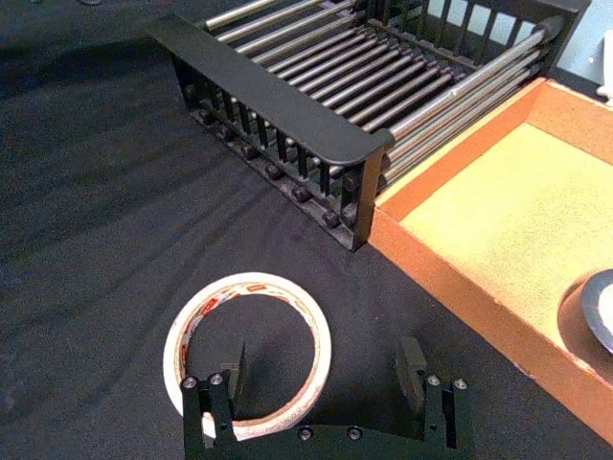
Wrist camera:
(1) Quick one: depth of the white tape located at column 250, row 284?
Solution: Roughly 23.0 centimeters from the viewpoint.
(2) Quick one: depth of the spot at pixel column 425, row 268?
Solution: Roughly 22.2 centimeters from the viewpoint.
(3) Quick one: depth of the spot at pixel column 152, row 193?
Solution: Roughly 29.3 centimeters from the viewpoint.
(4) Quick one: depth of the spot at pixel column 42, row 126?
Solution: Roughly 35.2 centimeters from the viewpoint.
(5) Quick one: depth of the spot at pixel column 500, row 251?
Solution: Roughly 24.6 centimeters from the viewpoint.
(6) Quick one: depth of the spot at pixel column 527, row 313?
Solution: Roughly 22.0 centimeters from the viewpoint.
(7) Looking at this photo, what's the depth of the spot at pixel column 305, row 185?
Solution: Approximately 26.3 centimeters.
